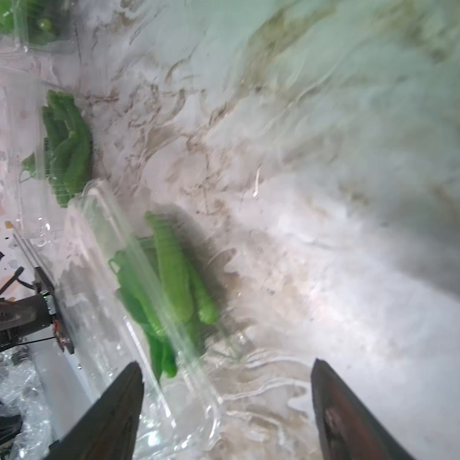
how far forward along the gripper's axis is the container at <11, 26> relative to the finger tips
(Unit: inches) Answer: 11.3 in.
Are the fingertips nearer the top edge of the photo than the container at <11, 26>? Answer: No.
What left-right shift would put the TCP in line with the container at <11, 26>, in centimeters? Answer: 24.5 cm left.
